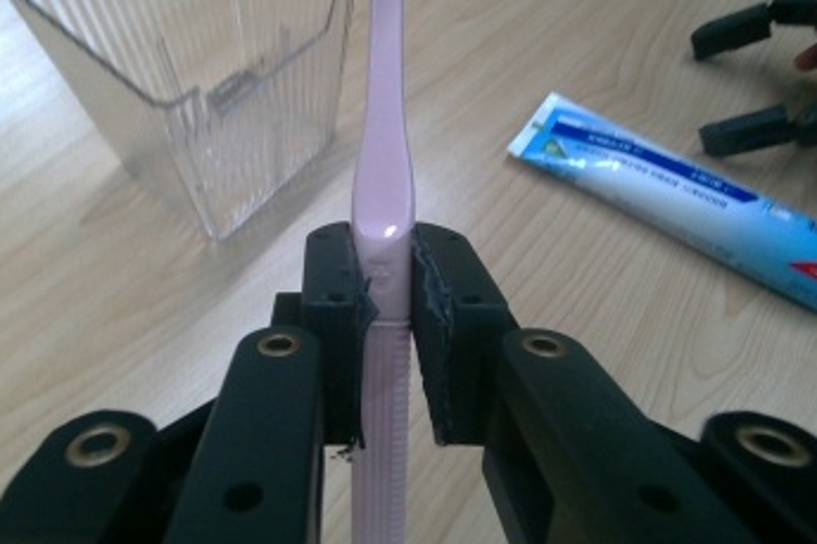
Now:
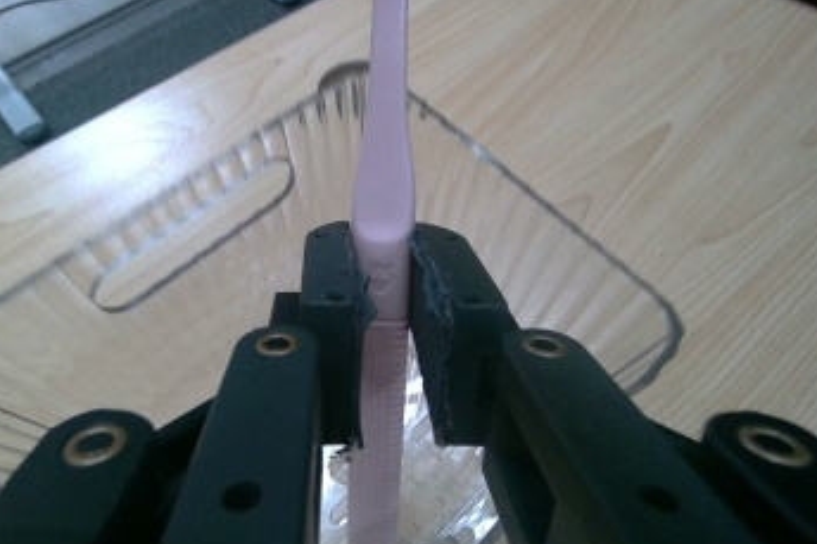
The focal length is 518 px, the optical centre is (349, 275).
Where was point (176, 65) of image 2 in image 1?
out of view
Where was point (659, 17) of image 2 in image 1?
out of view
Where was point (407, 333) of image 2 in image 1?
on the gripper
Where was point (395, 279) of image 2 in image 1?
moved
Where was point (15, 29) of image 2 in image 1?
out of view
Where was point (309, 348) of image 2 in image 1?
on the gripper
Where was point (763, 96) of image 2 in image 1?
out of view
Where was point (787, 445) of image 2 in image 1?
on the gripper
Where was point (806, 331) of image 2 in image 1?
[513, 65]
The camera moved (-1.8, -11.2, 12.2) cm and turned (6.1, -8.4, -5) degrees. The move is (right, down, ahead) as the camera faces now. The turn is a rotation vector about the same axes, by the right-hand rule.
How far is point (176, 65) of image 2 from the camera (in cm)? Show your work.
In image 1: out of view, so can't triangulate
Depth by eye ≈ 126.5 cm
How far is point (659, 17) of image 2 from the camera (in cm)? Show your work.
In image 1: out of view, so can't triangulate
Depth by eye ≈ 31.5 cm
